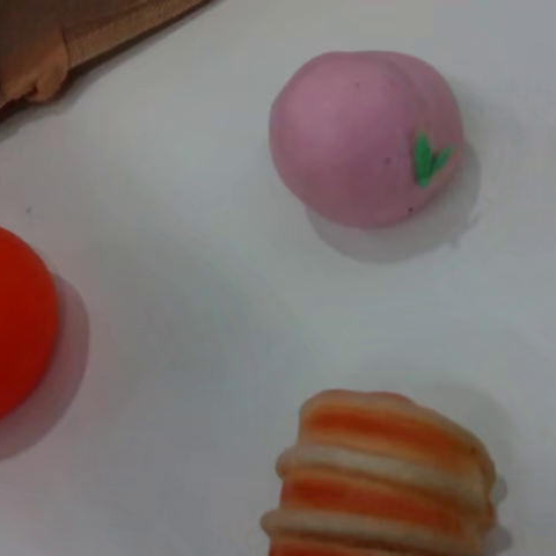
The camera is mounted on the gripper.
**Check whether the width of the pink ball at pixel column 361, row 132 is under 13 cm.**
yes

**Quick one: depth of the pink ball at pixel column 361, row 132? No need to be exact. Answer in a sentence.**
Its depth is about 20 cm.

